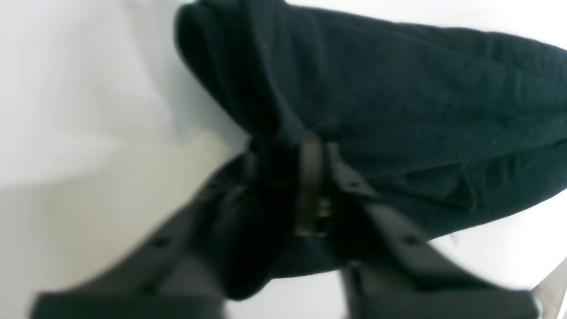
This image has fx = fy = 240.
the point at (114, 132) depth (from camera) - 11 centimeters
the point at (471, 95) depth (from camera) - 17 centimeters
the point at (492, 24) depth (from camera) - 19 centimeters
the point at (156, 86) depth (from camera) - 11 centimeters
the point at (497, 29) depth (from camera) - 19 centimeters
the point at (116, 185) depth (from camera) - 11 centimeters
